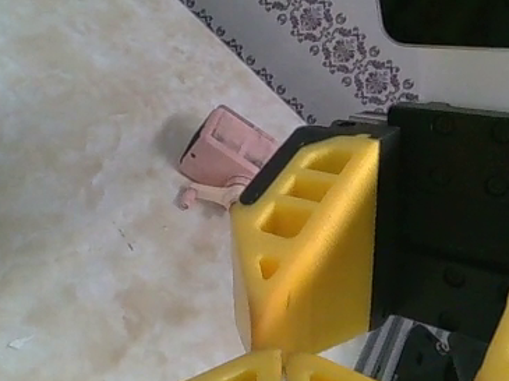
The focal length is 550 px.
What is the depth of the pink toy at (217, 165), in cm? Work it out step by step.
True size ≈ 9.7 cm
Opposite edges: (190, 206), (249, 121)
Size in pixels = √((249 − 190)² + (206 − 121)²) = 103 px
Distance = focal length × true size / size in pixels = 550 × 9.7 / 103 = 51.8 cm
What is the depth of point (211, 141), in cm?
48.7
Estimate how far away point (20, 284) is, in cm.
37.0
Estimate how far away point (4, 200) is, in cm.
40.0
